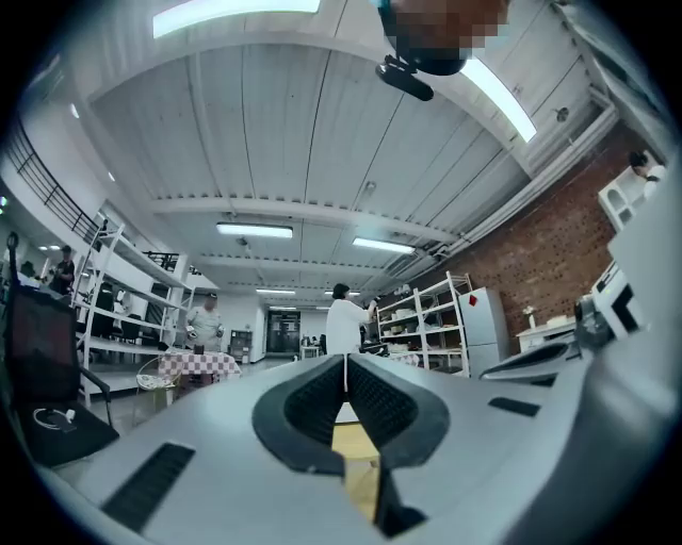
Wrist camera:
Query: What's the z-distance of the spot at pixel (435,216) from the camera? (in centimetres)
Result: I'd say 253 centimetres.
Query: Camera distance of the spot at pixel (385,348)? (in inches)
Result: Around 63 inches.
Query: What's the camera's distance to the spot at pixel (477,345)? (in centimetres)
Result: 182 centimetres or so.
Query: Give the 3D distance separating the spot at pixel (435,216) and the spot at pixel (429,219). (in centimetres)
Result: That's roughly 11 centimetres.
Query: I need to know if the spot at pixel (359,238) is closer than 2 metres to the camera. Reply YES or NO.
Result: NO
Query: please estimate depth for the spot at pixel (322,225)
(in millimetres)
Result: 2672 millimetres.
